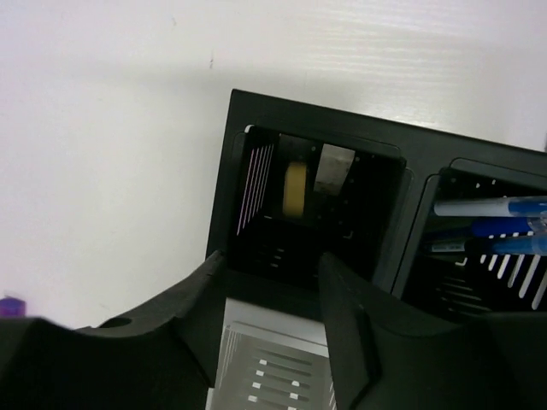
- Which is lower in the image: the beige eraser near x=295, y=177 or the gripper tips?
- The gripper tips.
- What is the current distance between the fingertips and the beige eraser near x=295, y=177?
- Approximately 4.5 inches.
